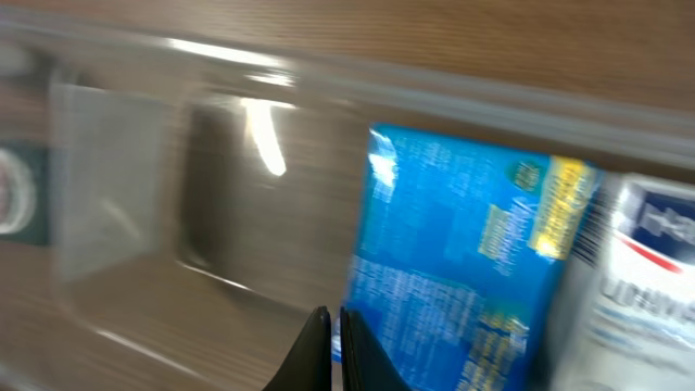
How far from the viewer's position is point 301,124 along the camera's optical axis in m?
0.187

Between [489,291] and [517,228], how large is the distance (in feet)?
0.089

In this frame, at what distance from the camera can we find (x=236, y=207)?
0.675 ft

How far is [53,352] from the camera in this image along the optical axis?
27.0 cm

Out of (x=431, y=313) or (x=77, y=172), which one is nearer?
(x=431, y=313)

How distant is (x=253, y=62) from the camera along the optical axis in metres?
0.189

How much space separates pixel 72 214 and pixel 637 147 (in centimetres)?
33.0

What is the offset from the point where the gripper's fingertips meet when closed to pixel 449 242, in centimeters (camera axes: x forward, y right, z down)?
(4.5, 4.2, -1.6)

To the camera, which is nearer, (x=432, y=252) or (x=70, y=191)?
(x=432, y=252)

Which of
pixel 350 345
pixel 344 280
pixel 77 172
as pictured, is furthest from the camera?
pixel 77 172

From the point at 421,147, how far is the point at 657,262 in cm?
8.8

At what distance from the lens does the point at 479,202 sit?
13.5 centimetres

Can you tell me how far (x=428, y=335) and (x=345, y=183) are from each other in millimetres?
83

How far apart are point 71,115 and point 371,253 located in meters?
0.221

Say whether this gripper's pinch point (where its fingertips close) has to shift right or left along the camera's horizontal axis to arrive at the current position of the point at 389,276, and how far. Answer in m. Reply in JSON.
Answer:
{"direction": "right", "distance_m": 0.019}

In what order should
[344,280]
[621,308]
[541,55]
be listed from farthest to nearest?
[344,280]
[541,55]
[621,308]

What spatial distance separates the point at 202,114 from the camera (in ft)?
0.664

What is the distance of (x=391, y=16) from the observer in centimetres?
16.7

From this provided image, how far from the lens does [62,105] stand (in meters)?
0.229

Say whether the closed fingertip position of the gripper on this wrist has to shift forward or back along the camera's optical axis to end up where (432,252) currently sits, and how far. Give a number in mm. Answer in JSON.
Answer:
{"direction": "forward", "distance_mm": 46}

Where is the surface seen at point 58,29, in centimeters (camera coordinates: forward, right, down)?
(22.1, -18.1, -10.4)

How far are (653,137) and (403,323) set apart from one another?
0.429ft

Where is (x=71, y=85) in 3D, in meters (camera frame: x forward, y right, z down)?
(0.225, -0.176, -0.070)

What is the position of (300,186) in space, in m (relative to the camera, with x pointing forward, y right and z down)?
(0.193, -0.024, -0.004)

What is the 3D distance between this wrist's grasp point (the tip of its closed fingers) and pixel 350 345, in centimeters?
2.5

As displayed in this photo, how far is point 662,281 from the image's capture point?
11.7 cm
